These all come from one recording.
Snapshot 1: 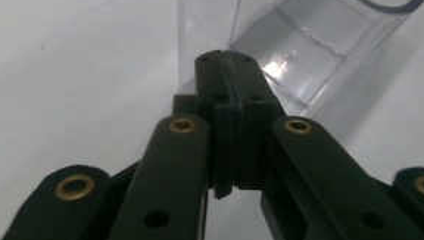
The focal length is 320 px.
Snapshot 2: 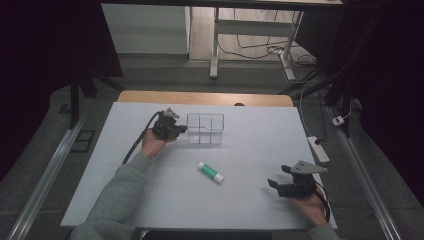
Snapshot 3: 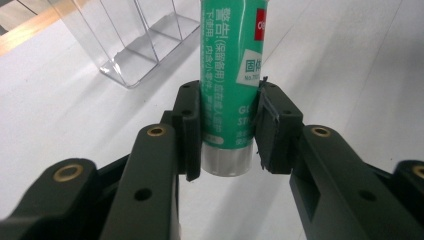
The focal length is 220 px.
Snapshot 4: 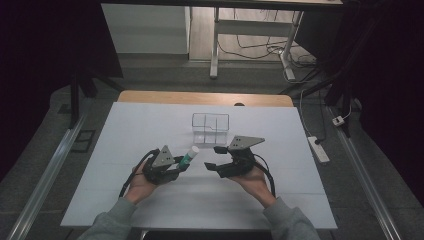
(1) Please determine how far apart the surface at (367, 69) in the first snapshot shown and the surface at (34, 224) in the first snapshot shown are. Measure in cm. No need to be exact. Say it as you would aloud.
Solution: seventeen centimetres
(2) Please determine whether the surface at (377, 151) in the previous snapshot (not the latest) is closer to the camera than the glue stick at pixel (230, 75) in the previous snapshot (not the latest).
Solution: no
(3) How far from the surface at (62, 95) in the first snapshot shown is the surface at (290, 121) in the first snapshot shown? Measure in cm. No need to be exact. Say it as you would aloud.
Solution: twelve centimetres
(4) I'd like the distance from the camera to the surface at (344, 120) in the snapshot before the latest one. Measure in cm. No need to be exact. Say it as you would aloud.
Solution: eighteen centimetres
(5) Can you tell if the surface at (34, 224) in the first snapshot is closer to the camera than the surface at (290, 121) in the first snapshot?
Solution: yes
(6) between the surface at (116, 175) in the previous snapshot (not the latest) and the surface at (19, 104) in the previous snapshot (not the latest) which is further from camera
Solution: the surface at (19, 104) in the previous snapshot (not the latest)
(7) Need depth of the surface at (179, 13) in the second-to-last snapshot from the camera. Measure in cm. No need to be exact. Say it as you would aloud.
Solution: twenty-eight centimetres
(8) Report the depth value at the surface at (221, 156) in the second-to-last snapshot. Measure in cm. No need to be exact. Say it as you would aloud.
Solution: ten centimetres
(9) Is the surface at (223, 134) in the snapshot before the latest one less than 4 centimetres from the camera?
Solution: no
